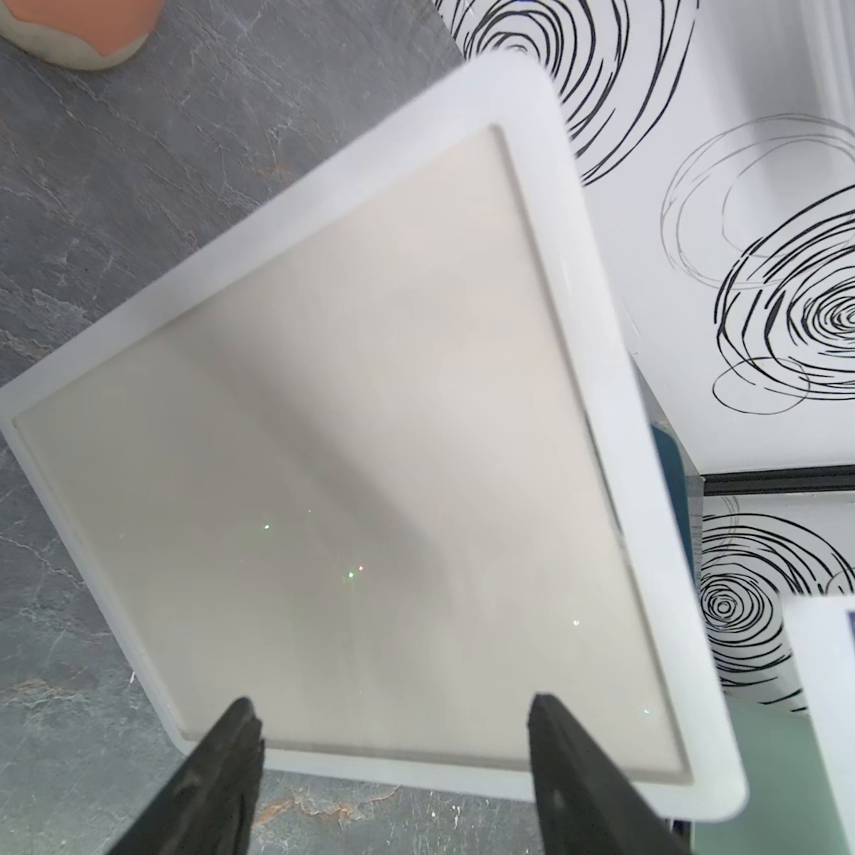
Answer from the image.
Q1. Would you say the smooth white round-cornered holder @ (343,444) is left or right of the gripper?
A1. left

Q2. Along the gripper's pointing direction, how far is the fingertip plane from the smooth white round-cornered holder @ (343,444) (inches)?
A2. 2.1 inches

